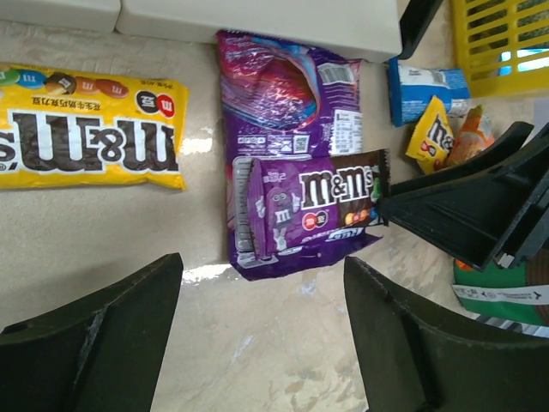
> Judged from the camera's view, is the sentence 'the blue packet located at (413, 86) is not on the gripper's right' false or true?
false
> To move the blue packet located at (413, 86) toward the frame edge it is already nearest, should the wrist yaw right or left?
left
